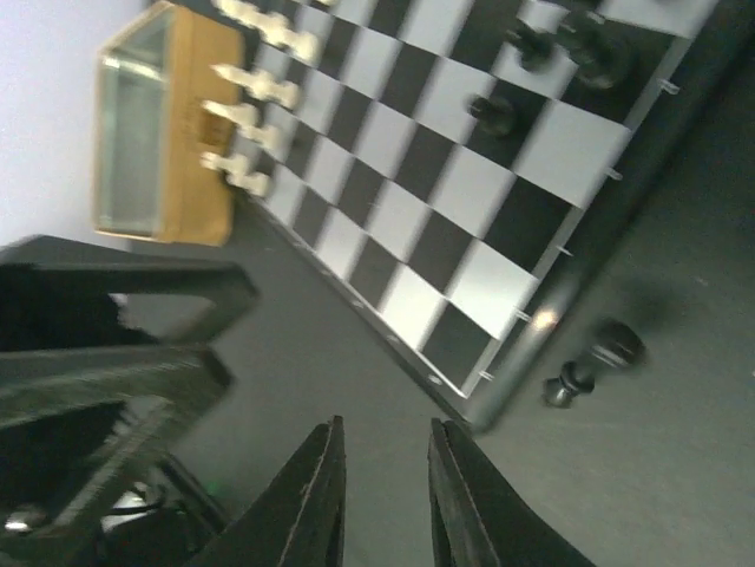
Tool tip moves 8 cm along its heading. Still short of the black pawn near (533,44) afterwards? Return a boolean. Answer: True
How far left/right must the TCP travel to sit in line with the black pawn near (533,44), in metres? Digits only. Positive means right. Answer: 0.056
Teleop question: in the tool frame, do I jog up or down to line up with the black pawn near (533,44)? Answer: up
